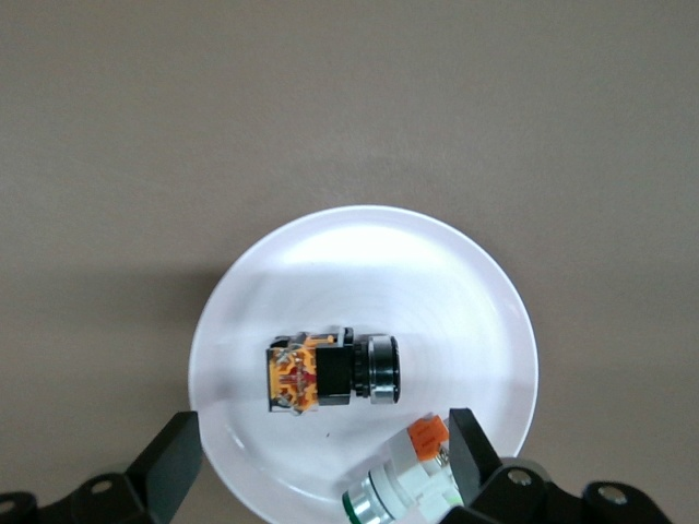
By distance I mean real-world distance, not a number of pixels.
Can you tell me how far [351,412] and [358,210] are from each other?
114 mm

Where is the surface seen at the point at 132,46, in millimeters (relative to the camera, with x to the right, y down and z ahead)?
(-116, -115, 221)

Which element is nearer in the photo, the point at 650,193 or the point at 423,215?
the point at 423,215

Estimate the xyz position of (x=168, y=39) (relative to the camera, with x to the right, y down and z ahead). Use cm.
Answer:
(-9.7, -11.9, 22.2)

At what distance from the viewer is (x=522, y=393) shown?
0.766 feet

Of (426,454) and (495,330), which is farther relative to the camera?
(495,330)

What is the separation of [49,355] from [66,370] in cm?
1.2

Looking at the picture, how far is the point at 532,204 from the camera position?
0.24 m

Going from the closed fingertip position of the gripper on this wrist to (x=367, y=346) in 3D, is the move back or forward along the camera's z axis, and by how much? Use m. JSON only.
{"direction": "forward", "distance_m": 0.056}

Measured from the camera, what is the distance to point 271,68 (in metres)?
0.23

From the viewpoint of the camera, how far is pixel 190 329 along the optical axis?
0.767ft

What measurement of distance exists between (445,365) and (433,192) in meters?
0.10

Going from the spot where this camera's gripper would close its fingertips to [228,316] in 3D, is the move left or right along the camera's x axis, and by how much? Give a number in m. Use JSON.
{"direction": "left", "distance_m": 0.055}

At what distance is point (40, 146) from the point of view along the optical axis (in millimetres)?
222

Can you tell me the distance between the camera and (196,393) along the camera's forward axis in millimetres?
220

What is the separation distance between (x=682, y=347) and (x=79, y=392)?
34.9 cm

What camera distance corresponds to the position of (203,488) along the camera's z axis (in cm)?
23.9

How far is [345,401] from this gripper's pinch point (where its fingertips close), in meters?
0.05

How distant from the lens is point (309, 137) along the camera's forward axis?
230mm

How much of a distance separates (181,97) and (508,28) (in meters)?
0.18

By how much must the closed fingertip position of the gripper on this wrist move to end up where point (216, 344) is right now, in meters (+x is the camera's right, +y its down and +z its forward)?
(-0.061, -0.017, 0.062)

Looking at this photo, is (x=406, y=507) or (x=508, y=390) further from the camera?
(x=508, y=390)

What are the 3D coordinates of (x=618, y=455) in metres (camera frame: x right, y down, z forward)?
(0.161, 0.116, 0.253)

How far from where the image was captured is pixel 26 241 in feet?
0.74

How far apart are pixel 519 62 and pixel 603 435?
223mm
